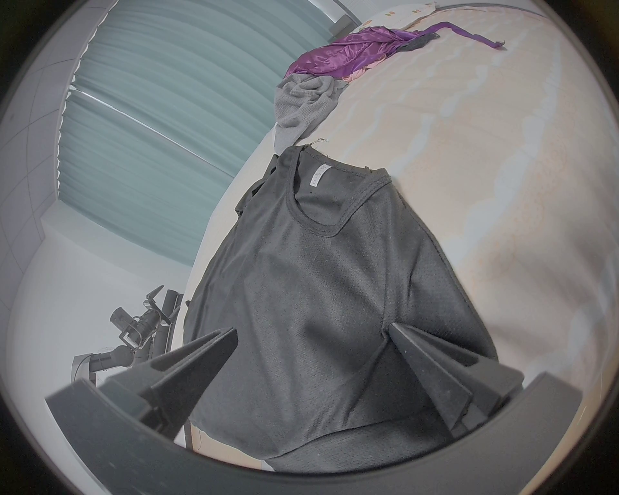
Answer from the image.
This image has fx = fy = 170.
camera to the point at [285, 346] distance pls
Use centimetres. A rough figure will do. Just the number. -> 12
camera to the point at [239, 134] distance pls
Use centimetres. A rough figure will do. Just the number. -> 124
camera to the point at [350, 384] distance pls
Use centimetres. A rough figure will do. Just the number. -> 7
